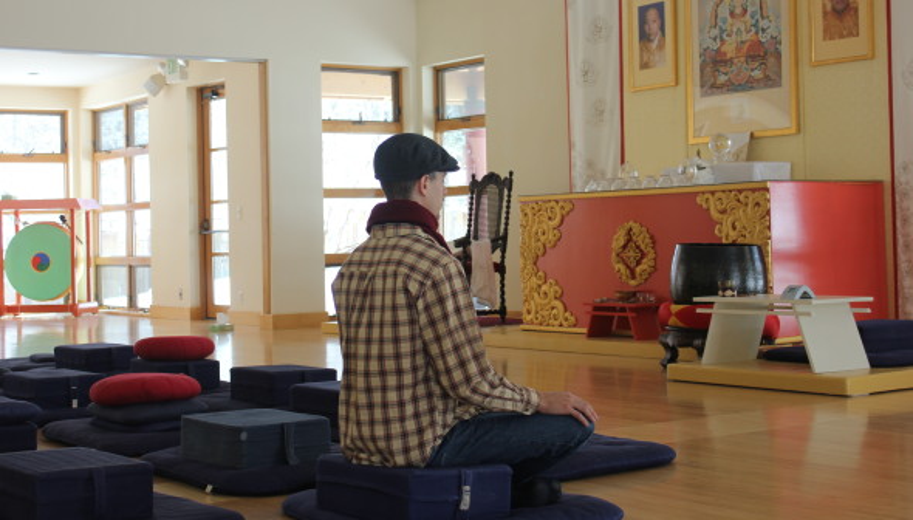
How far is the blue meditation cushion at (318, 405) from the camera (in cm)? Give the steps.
Opposite edges: (333, 380), (333, 442)
True size ≈ 24.7 cm
Size in the image = 442 − 380 = 62 px
Focal length ≈ 1260 px
Depth = focal length × true size ÷ size in the image = 1260 × 24.7 ÷ 62 = 502.0 cm
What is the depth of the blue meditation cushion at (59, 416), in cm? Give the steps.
Opposite edges: (36, 423), (87, 411)
True size ≈ 22.8 cm
Size in the image = √((87 − 36)² + (423 − 411)²) = 52 px
Depth = focal length × true size ÷ size in the image = 1260 × 22.8 ÷ 52 = 552.5 cm
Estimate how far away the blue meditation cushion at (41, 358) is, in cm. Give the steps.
Opposite edges: (28, 358), (54, 358)
True size ≈ 15.3 cm
Size in the image = 54 − 28 = 26 px
Depth = focal length × true size ÷ size in the image = 1260 × 15.3 ÷ 26 = 741.5 cm
